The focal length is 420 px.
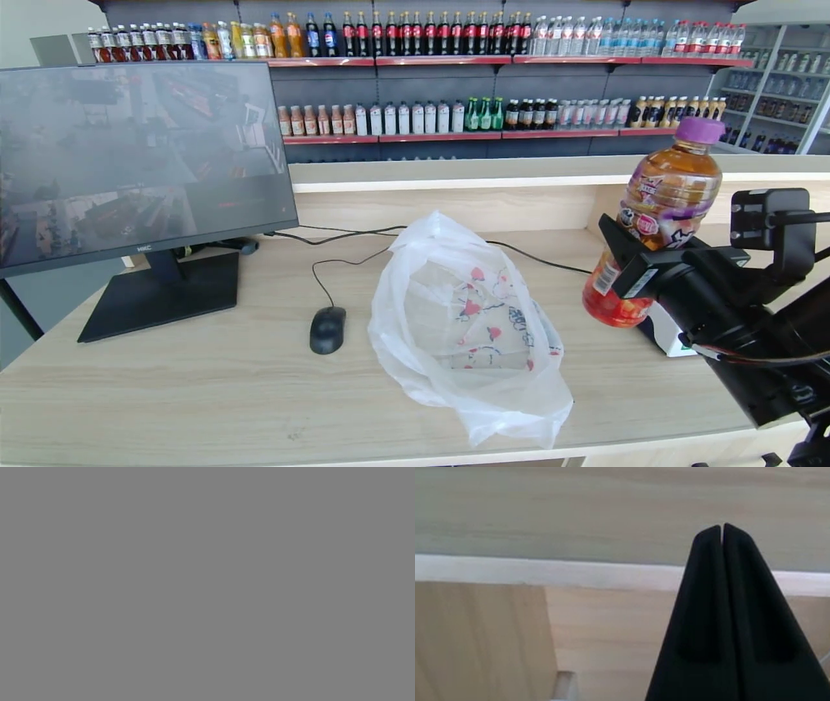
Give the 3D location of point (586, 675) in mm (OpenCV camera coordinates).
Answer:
(-84, 223, 1067)

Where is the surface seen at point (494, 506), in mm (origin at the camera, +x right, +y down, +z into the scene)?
(-83, -51, 287)

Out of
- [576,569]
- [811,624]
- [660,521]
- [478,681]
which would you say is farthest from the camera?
[811,624]

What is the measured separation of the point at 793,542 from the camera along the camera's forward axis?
25.2 centimetres

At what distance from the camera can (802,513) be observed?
0.278 meters

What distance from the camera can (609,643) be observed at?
986 mm

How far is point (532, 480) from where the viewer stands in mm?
314

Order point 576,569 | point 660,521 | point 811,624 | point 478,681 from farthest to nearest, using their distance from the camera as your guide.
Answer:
point 811,624, point 478,681, point 660,521, point 576,569

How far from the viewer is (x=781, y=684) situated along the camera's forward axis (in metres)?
0.069

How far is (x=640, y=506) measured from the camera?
0.938 feet

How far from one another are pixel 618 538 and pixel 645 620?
686 millimetres

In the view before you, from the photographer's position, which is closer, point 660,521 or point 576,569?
point 576,569

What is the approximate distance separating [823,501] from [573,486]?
184mm

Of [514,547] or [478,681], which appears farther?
[478,681]

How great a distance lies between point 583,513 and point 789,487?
159 mm

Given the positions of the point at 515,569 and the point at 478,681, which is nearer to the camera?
the point at 515,569

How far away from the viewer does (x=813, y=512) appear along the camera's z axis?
279mm

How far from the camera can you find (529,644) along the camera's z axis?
0.818 m

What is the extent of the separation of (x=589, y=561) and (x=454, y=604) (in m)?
0.319

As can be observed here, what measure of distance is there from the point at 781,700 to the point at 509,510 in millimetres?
246

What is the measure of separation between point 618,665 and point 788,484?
78.5cm

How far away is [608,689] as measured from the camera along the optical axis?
1097 millimetres

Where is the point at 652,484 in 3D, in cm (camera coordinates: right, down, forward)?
(2.2, -7.4, 31.1)
